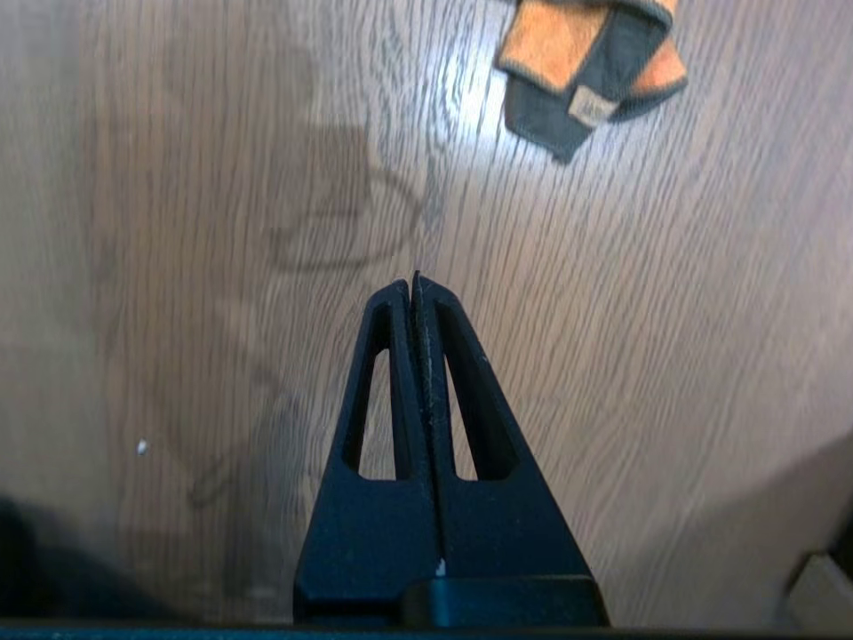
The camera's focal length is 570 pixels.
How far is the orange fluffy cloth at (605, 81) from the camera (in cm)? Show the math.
True size ≈ 10.3 cm
Endpoints: (507, 81), (686, 81)
Size in pixels = 686 − 507 = 179 px
Depth = focal length × true size ÷ size in pixels = 570 × 10.3 ÷ 179 = 32.8 cm
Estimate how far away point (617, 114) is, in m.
0.365
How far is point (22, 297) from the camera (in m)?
0.433
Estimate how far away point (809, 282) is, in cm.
41.5
